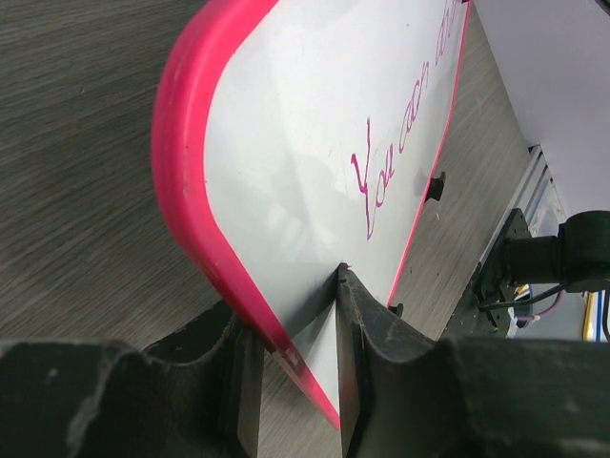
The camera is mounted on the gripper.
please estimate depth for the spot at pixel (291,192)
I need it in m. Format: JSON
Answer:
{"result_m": 0.099}
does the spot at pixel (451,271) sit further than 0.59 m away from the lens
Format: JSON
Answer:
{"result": false}
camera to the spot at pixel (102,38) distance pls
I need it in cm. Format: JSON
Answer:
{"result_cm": 21.3}
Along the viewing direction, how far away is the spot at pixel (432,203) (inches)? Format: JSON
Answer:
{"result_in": 16.7}
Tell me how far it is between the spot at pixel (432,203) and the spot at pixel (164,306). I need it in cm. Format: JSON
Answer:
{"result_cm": 31.6}
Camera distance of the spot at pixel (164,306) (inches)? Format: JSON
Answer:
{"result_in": 8.5}
